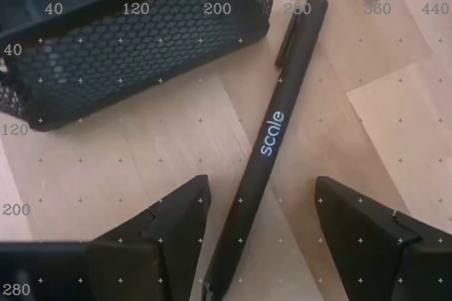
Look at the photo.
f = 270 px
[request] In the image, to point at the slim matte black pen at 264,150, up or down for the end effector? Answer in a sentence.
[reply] In image space, the end effector points at the slim matte black pen at 264,150 after moving up.
